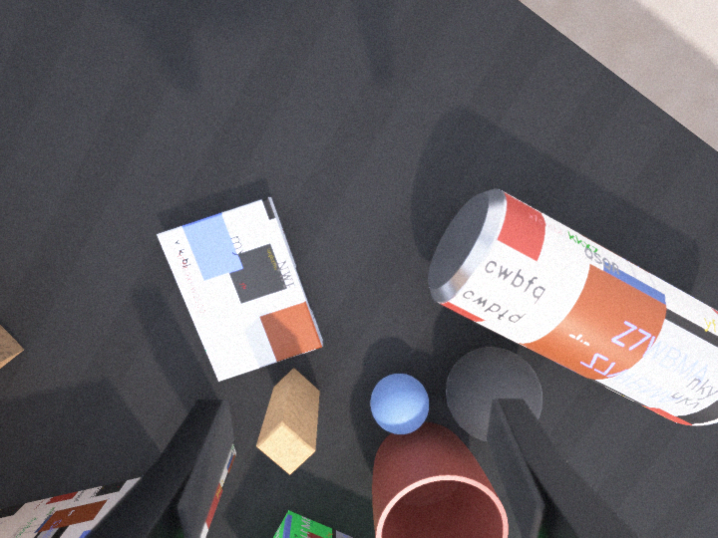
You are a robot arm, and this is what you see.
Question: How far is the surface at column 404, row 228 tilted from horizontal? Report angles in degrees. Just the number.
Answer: 0

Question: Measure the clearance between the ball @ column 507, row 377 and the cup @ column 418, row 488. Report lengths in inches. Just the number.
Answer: 0.3

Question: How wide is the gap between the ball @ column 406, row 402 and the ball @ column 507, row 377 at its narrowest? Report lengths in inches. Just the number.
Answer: 0.3

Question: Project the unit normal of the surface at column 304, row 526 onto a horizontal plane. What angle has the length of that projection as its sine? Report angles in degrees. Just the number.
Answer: 90

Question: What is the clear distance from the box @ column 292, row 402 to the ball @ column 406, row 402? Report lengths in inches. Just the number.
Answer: 1.0

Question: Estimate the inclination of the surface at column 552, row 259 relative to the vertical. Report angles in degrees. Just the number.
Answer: 68

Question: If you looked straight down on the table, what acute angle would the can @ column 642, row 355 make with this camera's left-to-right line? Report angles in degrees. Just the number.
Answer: 28

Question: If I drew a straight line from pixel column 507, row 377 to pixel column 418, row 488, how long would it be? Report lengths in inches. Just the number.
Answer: 3.6

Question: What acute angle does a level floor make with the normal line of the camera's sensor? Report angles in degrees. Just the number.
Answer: 79

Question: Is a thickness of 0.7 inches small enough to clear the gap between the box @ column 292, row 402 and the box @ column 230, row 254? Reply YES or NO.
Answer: NO

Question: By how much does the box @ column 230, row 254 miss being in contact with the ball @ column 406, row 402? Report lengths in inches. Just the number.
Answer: 1.3

